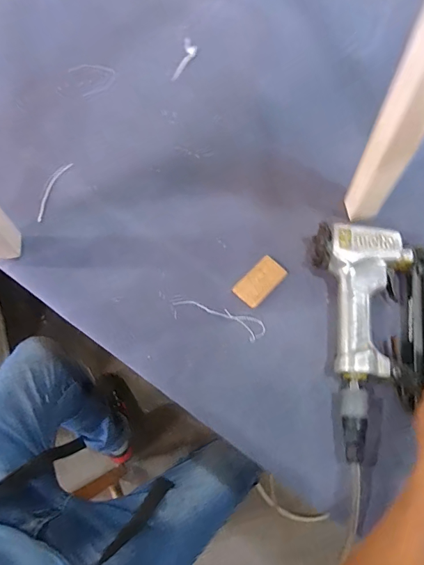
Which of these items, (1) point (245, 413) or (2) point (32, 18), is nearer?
(1) point (245, 413)

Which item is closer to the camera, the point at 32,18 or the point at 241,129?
the point at 241,129

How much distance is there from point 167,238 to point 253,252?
0.105 metres

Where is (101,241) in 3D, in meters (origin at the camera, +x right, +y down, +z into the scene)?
(-0.132, -0.045, 0.497)

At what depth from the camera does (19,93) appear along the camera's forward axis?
59.3 centimetres

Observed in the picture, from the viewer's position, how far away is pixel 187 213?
50.2cm

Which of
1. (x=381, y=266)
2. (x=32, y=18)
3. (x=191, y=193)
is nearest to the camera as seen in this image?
(x=381, y=266)

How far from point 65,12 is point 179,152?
1.034ft

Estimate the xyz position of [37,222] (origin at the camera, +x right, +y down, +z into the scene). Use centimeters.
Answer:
(-21.1, -6.9, 51.1)

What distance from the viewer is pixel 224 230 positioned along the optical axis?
493mm

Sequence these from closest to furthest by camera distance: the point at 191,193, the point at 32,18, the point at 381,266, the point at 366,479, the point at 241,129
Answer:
the point at 366,479 < the point at 381,266 < the point at 191,193 < the point at 241,129 < the point at 32,18

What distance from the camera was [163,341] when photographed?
44.5 centimetres

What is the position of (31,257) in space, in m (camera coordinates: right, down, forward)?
(-0.212, -0.026, 0.491)

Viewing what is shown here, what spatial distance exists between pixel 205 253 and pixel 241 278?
2.13 inches

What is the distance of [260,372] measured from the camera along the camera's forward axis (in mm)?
420

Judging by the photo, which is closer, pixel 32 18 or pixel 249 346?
pixel 249 346

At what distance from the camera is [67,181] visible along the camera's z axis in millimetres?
539

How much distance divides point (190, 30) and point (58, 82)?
0.206 metres

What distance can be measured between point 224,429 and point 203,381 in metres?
0.056

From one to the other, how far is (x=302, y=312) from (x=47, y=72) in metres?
0.490

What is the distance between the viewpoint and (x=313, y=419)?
1.323 ft

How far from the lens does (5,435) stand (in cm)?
62.2

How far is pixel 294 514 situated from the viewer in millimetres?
1013
